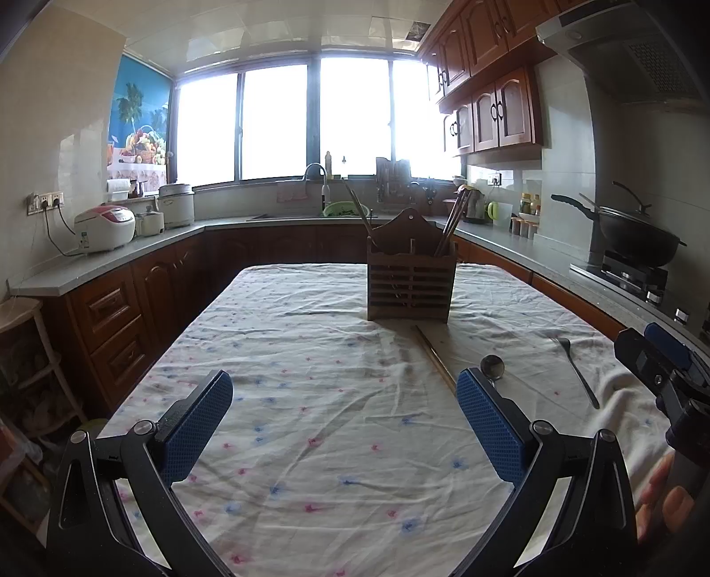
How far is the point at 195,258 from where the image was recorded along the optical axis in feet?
4.723

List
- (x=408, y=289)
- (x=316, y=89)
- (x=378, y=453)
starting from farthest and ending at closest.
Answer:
(x=316, y=89) > (x=408, y=289) > (x=378, y=453)

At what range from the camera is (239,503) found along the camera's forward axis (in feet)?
0.499

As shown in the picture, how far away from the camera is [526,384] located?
27.3cm

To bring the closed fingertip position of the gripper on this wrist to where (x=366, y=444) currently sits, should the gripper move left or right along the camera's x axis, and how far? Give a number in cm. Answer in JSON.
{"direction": "right", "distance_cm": 2.2}

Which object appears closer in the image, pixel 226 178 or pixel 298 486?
pixel 298 486

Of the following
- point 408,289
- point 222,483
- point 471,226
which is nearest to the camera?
point 222,483

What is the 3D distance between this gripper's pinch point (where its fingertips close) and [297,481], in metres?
0.132

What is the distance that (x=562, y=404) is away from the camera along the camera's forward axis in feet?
0.736

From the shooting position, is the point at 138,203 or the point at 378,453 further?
the point at 138,203

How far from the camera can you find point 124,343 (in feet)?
2.668

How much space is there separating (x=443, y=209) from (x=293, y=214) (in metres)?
1.143

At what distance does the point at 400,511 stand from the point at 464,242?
3.977 feet

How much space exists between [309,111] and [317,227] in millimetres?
1212

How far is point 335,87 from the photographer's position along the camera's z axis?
186.8cm

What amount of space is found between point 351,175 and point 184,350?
76.17 inches

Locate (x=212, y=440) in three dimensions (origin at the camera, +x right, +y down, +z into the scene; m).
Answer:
(-0.122, 0.141, 0.210)

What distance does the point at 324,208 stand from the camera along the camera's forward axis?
6.218 ft

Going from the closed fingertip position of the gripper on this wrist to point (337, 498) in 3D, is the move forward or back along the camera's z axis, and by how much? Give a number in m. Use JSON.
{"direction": "forward", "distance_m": 0.035}

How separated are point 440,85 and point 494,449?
2.134 metres

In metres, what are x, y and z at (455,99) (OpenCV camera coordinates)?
(0.787, -1.321, 1.426)

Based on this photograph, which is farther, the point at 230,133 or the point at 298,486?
the point at 230,133

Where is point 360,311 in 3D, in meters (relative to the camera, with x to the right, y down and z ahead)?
(0.034, 0.036, 0.486)

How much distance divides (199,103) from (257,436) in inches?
108.31

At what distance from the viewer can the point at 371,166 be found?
2.093 m

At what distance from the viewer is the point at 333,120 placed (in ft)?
6.485

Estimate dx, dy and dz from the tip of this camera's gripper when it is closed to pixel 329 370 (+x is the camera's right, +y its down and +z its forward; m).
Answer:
(-0.014, 0.062, 0.197)
